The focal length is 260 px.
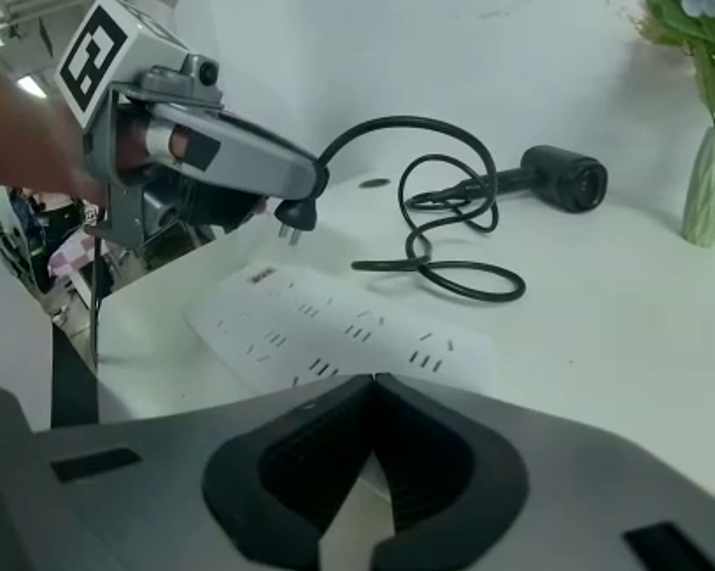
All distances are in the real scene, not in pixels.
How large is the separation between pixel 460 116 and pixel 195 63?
442 millimetres

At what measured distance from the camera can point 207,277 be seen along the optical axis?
0.320 metres

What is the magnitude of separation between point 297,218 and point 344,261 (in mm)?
128

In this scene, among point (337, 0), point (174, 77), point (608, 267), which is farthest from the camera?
point (337, 0)

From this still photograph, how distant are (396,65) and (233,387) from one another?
23.56 inches

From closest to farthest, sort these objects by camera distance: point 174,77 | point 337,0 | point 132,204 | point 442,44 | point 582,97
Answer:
point 174,77 < point 132,204 < point 582,97 < point 442,44 < point 337,0

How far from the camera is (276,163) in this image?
12.8cm

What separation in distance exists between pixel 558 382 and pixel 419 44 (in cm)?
56.6

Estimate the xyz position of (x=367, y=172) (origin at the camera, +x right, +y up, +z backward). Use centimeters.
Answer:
(2.2, 28.5, -62.8)

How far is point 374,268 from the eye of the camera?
0.837 feet

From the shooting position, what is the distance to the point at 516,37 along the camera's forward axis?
259mm

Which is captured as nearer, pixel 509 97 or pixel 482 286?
pixel 482 286

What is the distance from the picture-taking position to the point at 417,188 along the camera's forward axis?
1.461ft

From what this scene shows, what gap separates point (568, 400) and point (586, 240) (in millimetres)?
199

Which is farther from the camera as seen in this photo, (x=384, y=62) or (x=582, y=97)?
(x=384, y=62)

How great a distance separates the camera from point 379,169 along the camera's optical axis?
610 millimetres

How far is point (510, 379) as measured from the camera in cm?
14.0

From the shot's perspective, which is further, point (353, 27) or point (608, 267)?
point (353, 27)

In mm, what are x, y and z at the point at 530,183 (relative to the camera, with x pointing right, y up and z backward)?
(239, 136, -303)

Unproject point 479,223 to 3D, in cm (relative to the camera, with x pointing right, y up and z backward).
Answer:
(14.9, 7.3, -29.6)

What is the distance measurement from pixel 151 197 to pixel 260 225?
12.00 inches

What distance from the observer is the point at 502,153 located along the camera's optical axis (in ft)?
1.276

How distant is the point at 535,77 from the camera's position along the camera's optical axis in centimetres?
28.0
